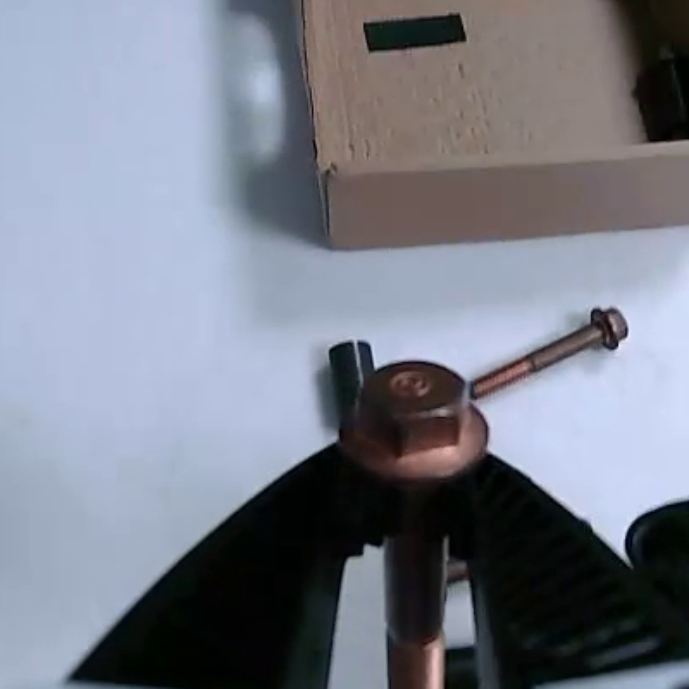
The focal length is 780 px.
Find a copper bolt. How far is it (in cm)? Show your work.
Pixel: (608, 329)
Opposite edges: (497, 368), (626, 321)
Apparent size = sqrt((626 - 497)^2 + (368 - 321)^2) = 137 px
True size: about 6.1 cm
Depth = focal length * true size / apparent size = 780 * 6.1 / 137 = 34.7 cm
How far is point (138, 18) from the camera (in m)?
0.389
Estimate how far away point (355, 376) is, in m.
0.320
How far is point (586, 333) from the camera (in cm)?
34.1
